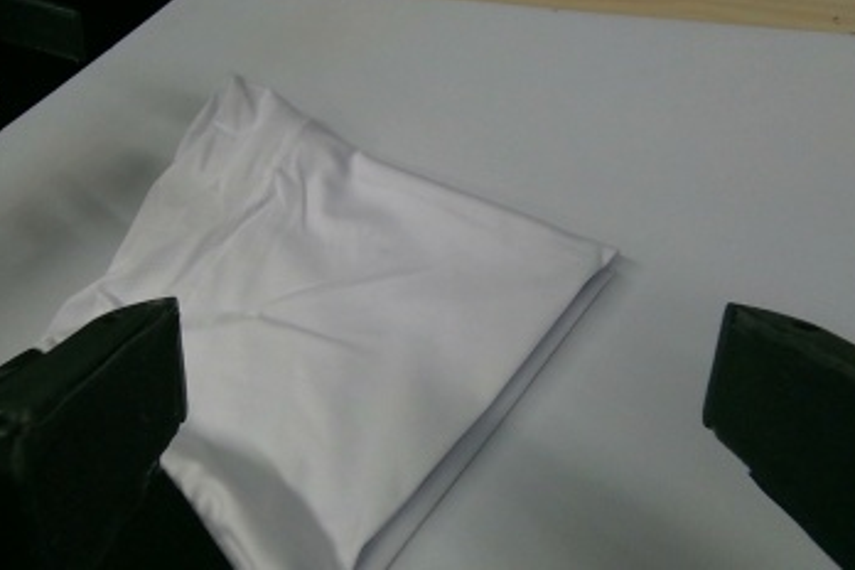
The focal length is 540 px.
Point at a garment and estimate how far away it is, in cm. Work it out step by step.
Position in the image: (337, 337)
Endpoints: (185, 490), (418, 176)
Size in pixels = sqrt((418 - 185)**2 + (490 - 176)**2) = 391 px
Actual size ~ 16.1 cm
Distance from the camera = focal length * actual size / size in pixels = 540 * 16.1 / 391 = 22.2 cm
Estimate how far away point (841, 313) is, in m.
0.158
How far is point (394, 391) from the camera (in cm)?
18.8
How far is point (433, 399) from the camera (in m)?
0.182
